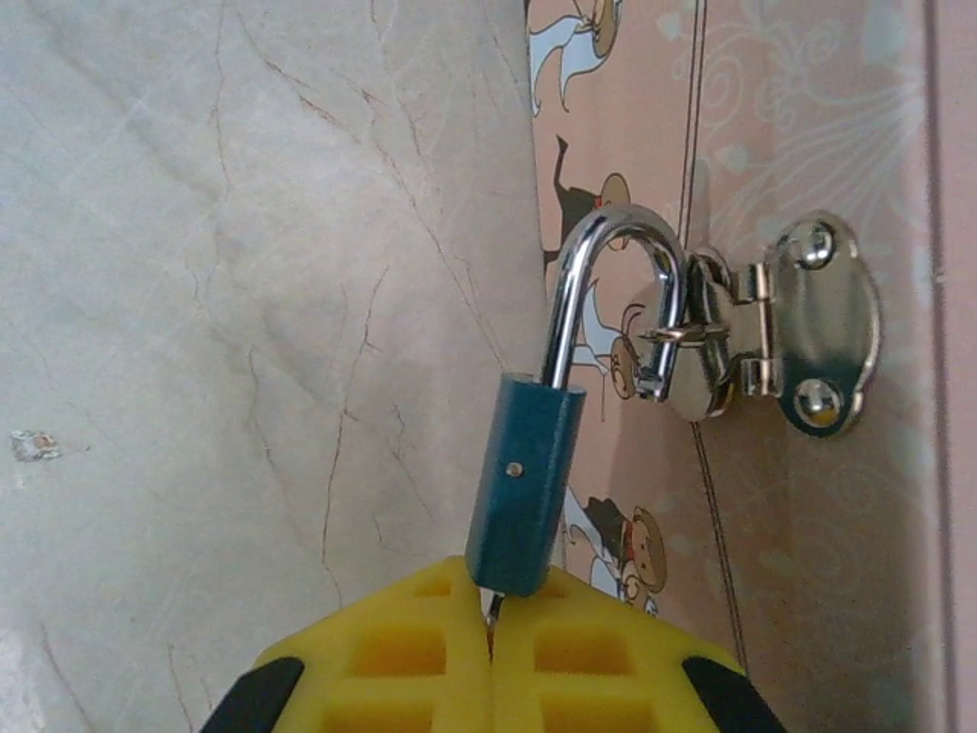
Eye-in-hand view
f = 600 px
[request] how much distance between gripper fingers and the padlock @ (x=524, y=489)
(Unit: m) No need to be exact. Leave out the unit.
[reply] 0.03
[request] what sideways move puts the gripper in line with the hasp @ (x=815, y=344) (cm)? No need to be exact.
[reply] 3 right
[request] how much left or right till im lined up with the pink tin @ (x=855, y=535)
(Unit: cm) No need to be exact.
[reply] 4 right
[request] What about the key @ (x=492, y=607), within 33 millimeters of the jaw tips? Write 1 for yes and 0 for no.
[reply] 1
